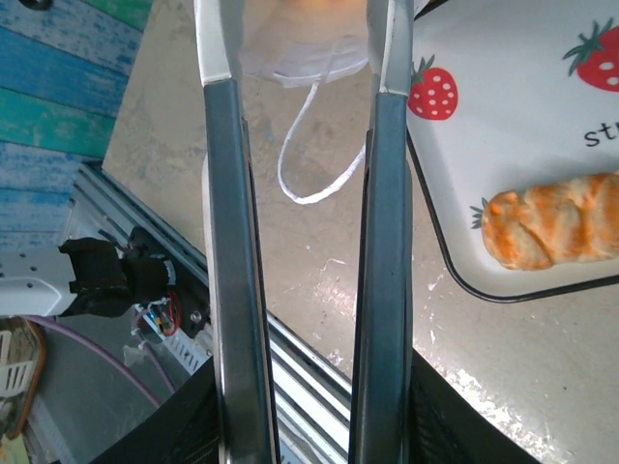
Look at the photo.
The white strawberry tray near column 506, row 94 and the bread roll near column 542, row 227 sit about 0.124 meters from each other.
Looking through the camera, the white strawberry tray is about 0.312 meters away.
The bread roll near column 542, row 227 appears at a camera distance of 0.257 meters.
